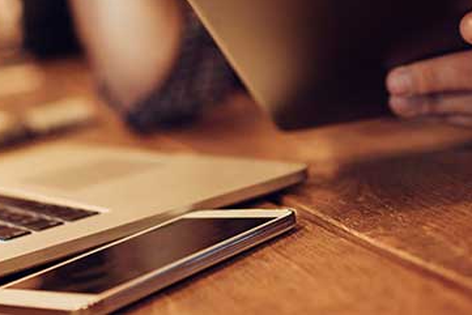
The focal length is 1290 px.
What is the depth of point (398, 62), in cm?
77.0
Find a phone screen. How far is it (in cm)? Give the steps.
Pixel: (139, 255)
Edge pixels: (8, 286), (269, 218)
Apparent size = √((269 - 8)² + (286 - 218)²) = 270 px
Real size ≈ 12.8 cm
Distance = focal length × real size / apparent size = 1290 × 12.8 / 270 = 61.2 cm
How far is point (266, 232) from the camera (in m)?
0.632
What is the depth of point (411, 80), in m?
0.765
